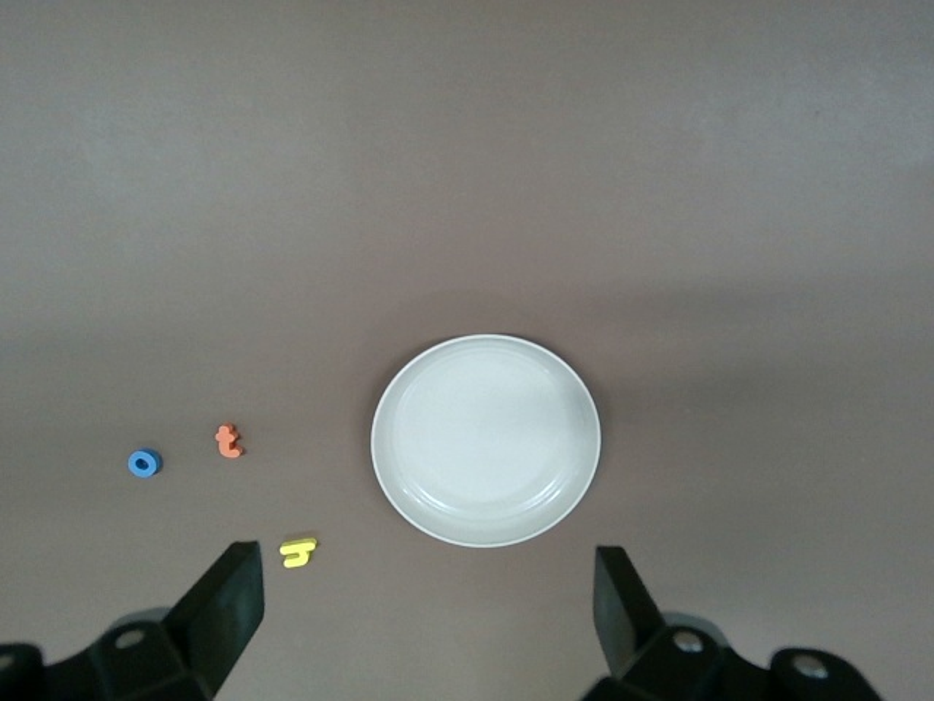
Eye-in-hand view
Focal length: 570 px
> Tell me if the beige plate located at (485, 438) is further right than the fingers.
Yes
> I'd like the distance from the camera to the beige plate located at (485, 438). Use centimetres. A rough figure will do. Say it as you would aloud.
Fifty-one centimetres
